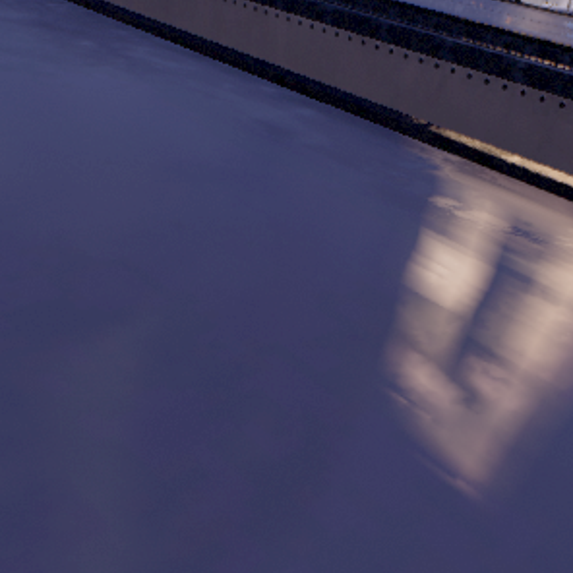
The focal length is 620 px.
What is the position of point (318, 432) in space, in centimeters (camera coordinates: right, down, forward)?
(3, 12, 48)

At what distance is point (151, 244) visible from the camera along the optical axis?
29.0 inches

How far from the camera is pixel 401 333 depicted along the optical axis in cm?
63

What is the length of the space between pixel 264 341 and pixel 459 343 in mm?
201

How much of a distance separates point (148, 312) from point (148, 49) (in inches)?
50.5

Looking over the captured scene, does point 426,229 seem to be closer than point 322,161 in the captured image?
Yes

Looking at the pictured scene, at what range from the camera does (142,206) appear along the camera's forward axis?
2.72 feet

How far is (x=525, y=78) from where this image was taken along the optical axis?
3.51 meters

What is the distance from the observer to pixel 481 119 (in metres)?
3.77

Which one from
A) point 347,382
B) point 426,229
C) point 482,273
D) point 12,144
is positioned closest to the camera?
point 347,382

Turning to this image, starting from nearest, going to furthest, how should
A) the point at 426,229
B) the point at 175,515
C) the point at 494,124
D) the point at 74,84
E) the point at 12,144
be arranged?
the point at 175,515 → the point at 426,229 → the point at 12,144 → the point at 74,84 → the point at 494,124

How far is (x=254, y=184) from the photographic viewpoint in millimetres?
953

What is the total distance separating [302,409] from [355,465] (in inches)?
2.9

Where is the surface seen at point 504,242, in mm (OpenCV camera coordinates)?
(310, -56, 879)

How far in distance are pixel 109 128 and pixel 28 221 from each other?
0.39 meters

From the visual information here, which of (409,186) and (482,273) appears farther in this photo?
(409,186)

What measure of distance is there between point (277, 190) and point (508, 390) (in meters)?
0.50

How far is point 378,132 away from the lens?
4.32 ft

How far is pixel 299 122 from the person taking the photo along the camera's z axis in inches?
51.0

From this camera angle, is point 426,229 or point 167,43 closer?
point 426,229

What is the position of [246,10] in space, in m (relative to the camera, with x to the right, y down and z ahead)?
(-0.27, -1.99, 5.06)

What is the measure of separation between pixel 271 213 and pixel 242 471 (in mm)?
487

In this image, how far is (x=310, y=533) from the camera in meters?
0.39
